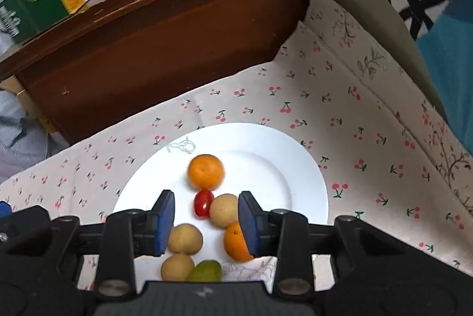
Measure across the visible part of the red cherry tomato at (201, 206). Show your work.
True size ~ 2.5 cm
Edge pixels: (198, 217), (206, 190)
Size in the image = sqrt((206 - 198)**2 + (217 - 190)**2) = 28 px
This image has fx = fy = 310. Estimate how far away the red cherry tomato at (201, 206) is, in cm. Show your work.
Depth = focal length * true size / size in the image = 310 * 2.5 / 28 = 27.7 cm
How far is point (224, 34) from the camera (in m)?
0.385
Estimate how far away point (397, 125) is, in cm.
22.1
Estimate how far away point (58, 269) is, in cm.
6.0
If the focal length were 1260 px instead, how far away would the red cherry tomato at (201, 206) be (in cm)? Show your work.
Depth = focal length * true size / size in the image = 1260 * 2.5 / 28 = 112.5 cm
